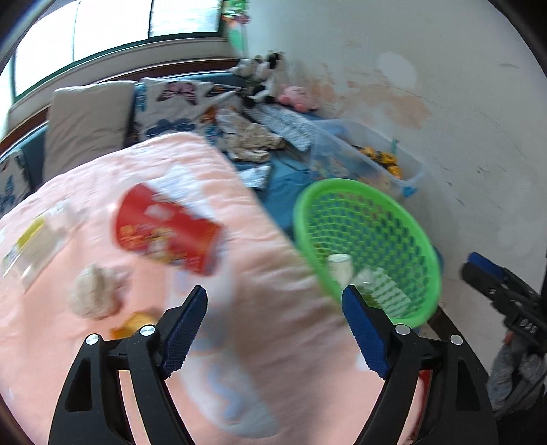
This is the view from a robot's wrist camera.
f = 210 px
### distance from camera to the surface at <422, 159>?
67.9 cm

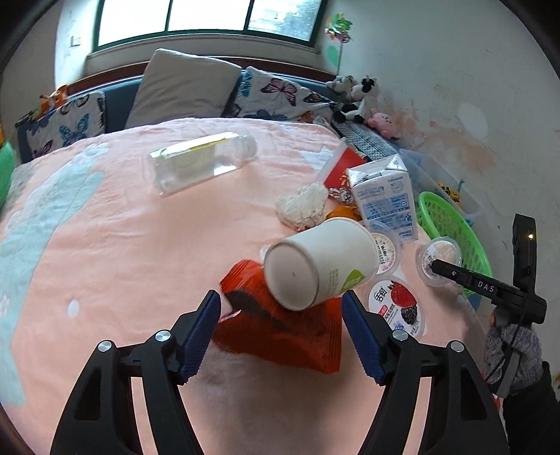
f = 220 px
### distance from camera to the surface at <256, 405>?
12.9 cm

